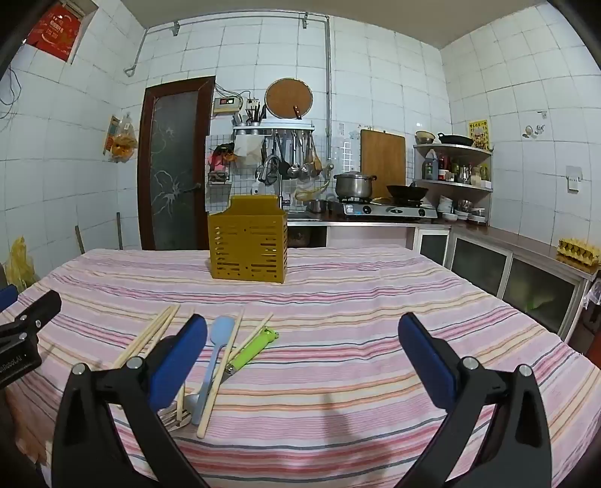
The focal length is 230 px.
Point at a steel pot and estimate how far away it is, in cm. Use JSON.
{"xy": [353, 184], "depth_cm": 138.7}
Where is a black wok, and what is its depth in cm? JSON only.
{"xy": [407, 192], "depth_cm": 144.7}
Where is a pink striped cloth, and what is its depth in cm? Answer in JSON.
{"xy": [357, 338], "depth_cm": 26.9}
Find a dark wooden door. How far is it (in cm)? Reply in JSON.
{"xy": [171, 165], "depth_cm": 155.9}
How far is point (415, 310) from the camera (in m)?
0.317
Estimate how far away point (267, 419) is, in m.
0.151
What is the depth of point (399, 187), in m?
1.464
